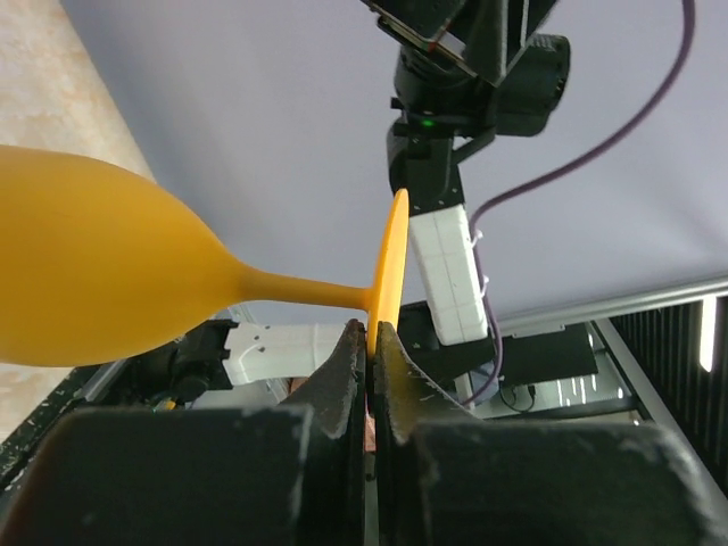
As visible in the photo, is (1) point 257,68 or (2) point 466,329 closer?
(2) point 466,329

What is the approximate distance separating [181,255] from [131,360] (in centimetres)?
51.0

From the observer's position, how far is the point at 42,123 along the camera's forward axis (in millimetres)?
533

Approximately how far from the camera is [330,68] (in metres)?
0.672

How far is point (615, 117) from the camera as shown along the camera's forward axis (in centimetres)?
66.6

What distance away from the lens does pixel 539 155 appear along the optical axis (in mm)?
706

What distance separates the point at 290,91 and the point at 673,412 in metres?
4.646

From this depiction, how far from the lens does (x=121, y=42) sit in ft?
2.223

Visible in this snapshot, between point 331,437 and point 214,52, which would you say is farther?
point 214,52

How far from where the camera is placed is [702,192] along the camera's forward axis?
0.712 m

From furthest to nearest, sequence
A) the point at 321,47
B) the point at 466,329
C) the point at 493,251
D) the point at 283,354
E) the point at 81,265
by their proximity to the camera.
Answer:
the point at 493,251, the point at 321,47, the point at 283,354, the point at 466,329, the point at 81,265

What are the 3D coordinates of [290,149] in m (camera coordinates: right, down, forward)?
(-0.132, -0.207, 0.740)

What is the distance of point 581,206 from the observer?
2.435ft

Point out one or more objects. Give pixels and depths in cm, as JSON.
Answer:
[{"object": "bowl", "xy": [91, 273], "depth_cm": 13.0}]

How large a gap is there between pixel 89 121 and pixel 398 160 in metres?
0.503

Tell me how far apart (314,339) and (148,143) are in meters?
0.485

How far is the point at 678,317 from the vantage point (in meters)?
3.728

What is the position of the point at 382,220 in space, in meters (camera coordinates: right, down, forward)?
(0.023, -0.095, 0.789)
